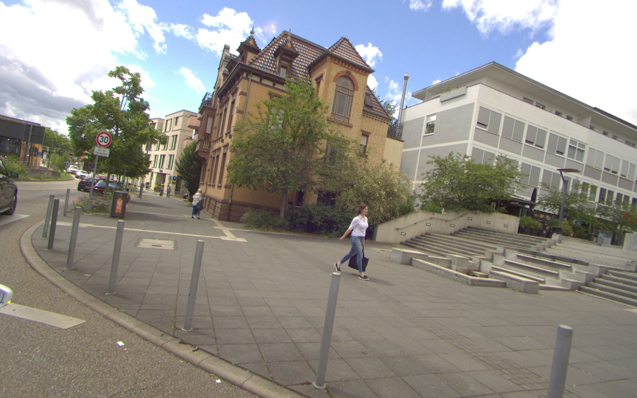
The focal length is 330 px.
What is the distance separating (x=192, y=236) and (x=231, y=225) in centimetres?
676

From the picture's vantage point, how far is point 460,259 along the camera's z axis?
41.8 feet

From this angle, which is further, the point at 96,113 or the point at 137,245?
the point at 96,113

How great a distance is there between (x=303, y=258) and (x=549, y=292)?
7.40m

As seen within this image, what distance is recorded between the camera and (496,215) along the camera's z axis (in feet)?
69.8

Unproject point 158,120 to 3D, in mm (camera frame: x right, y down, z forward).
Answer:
(-33836, -17564, 68569)

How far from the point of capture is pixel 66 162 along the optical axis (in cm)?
6056

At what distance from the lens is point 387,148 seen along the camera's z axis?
26.4m

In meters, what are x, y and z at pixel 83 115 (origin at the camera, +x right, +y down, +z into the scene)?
(-10.86, -4.09, 15.07)

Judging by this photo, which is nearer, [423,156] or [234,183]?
[234,183]

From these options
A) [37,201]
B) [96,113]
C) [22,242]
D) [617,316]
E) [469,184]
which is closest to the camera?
[22,242]

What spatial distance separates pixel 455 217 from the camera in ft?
65.6

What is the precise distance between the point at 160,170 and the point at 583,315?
66.9m

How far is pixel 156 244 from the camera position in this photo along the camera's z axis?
8610mm

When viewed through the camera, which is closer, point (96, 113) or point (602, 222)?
point (96, 113)

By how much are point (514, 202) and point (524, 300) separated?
69.6 feet

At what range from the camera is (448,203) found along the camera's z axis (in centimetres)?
2186

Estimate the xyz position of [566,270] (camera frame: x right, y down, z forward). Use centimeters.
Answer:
(889, 217, 1182)

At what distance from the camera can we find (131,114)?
15.4 meters

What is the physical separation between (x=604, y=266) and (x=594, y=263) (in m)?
2.42

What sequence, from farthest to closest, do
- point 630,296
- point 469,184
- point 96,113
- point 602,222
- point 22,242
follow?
point 602,222, point 469,184, point 96,113, point 630,296, point 22,242

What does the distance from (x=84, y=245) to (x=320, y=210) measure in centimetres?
1147

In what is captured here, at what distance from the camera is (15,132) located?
34.0 metres
